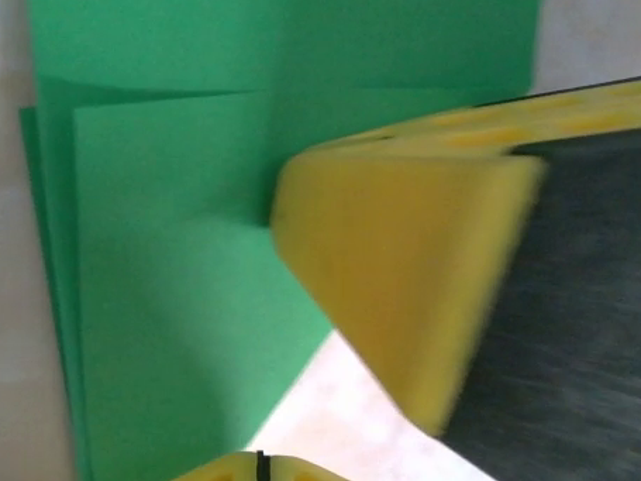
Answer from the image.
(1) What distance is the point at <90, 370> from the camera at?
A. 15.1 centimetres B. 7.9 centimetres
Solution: B.
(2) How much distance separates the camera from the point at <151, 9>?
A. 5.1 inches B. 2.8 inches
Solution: B.
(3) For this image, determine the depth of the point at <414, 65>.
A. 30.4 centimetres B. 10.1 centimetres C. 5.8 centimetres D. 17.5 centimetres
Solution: B.
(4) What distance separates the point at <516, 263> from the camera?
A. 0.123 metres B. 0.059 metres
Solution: B.
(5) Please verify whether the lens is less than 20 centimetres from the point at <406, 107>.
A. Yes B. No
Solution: A.
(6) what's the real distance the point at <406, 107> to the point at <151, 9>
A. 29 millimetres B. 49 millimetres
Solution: B.
